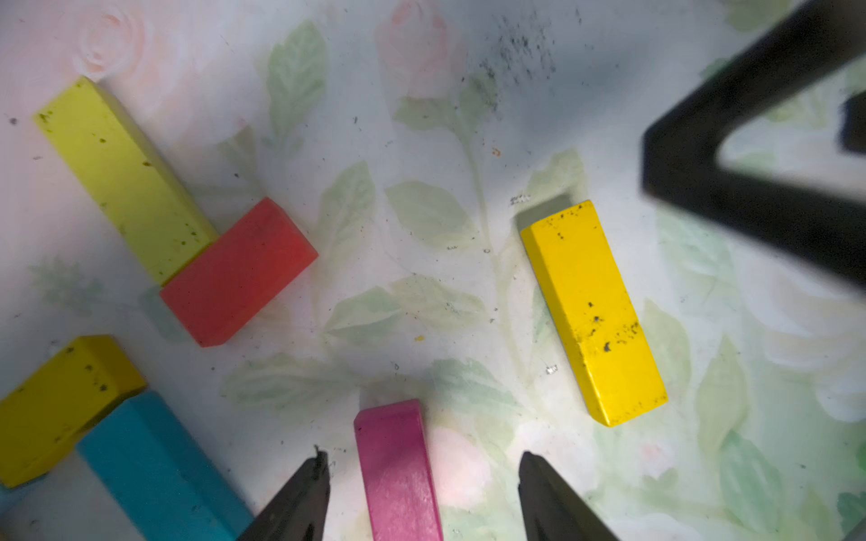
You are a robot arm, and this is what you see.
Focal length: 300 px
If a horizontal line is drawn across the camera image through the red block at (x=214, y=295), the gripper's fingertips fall below it.
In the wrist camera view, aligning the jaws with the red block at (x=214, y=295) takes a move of 3.3 inches left and 1.2 inches up.
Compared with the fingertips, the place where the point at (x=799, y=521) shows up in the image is lower.
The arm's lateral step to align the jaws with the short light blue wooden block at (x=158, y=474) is 4.3 inches left.
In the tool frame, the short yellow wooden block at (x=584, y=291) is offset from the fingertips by 2.6 inches right, 1.1 inches up and 2.0 inches forward.
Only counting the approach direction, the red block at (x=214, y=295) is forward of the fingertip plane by 1.8 inches.
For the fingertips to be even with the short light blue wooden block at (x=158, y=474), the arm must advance 0.6 inches.
